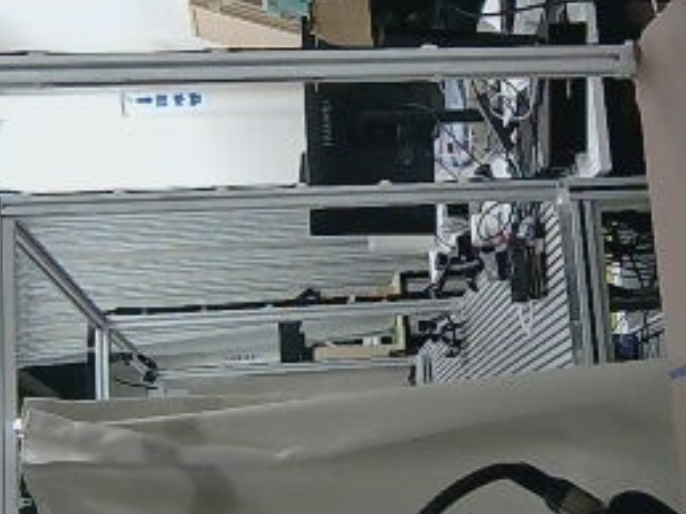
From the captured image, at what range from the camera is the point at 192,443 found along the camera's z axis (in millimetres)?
1924

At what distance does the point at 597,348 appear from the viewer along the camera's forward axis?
6.633ft

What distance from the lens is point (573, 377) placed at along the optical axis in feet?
6.306

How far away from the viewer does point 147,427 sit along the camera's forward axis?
192.7cm

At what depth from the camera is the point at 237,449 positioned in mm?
1921

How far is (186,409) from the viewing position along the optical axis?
6.365ft

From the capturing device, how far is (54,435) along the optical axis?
1918 millimetres

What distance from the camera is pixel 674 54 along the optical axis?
1.326m
